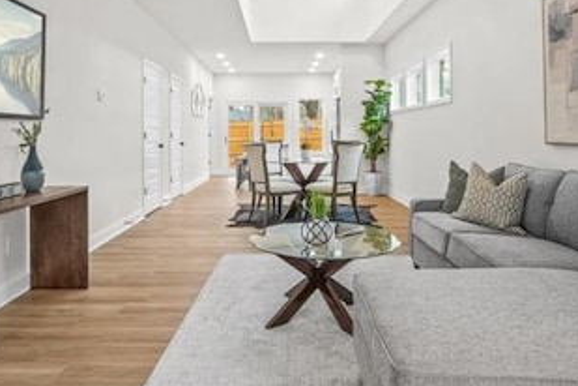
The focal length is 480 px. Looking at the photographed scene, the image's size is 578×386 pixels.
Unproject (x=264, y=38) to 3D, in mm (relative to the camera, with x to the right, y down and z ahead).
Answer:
(-416, -2685, 7920)

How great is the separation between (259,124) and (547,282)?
1062cm

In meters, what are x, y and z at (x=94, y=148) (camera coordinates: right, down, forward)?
(-1.82, -0.44, 4.46)

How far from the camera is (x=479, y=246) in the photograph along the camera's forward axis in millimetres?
2644

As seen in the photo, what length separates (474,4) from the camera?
446cm

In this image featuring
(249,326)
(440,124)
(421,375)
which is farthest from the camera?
(440,124)

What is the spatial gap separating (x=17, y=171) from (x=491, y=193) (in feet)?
10.4

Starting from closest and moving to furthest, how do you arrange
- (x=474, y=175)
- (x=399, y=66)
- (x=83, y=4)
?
(x=474, y=175)
(x=83, y=4)
(x=399, y=66)

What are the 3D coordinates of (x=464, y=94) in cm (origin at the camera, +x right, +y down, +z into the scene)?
(181, -104, 483)

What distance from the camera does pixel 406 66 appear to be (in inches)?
276

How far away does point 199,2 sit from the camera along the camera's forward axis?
551 centimetres

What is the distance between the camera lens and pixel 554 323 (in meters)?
1.53

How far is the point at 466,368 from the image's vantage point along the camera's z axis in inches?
52.2

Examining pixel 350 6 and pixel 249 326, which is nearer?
pixel 249 326

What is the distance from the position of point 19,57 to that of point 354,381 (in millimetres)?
2796

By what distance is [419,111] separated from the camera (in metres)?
6.43

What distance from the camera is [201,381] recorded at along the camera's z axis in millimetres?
2189

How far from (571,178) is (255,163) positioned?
3.85m

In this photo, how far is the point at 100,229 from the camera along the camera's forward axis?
4692 mm

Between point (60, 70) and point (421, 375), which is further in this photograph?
point (60, 70)

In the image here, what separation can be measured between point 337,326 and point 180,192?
623cm

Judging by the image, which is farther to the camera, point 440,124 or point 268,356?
point 440,124

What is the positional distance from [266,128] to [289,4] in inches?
225
